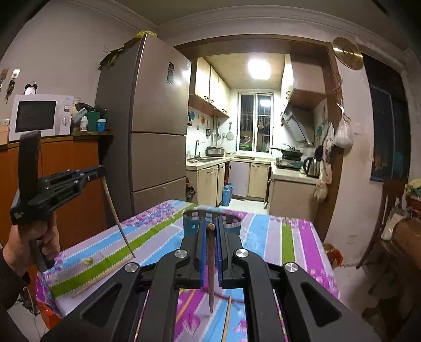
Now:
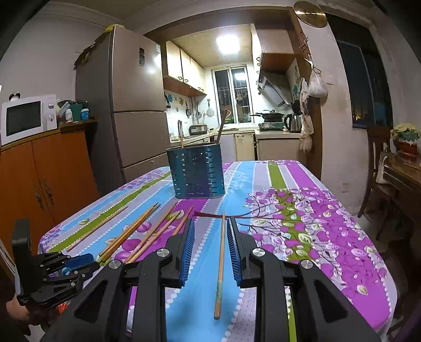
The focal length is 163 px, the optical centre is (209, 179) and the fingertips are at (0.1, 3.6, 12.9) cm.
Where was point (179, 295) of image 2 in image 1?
out of view
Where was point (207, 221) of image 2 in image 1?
[214, 302]
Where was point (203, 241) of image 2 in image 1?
[209, 324]
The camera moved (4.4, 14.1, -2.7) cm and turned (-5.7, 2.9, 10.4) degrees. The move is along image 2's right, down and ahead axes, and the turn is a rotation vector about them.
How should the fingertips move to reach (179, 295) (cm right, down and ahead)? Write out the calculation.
Match in image 1: out of view, so can't triangulate
Estimated depth: about 15.8 cm
Right of the camera: about -3.7 cm
Down from the camera: about 14.2 cm
From the fingertips = (right, down, depth) - fingertips = (-3.7, 14.2, 15.8) - (0.1, 3.6, 12.9) = (-3.8, 10.6, 2.9) cm
Between the fingers? no
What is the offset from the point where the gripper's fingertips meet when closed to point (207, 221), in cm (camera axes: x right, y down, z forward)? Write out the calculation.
Match in image 1: (214, 302)
Lens distortion: too large to triangulate
Estimated depth: about 32.0 cm
Right of the camera: about -0.4 cm
Down from the camera: about 8.6 cm
From the fingertips = (right, down, depth) - fingertips = (-0.4, 8.6, 32.0) - (0.1, 3.6, 12.9) = (-0.5, 5.0, 19.1) cm
Between the fingers? no
